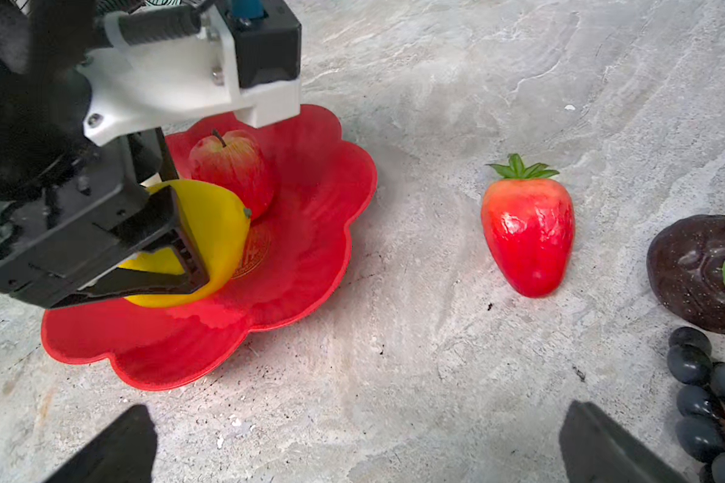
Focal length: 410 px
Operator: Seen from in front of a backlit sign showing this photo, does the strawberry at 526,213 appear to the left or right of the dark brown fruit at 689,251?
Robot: left
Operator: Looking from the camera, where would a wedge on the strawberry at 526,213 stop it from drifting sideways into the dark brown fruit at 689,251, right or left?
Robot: right
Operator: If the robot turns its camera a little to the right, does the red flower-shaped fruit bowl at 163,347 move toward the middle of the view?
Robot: no
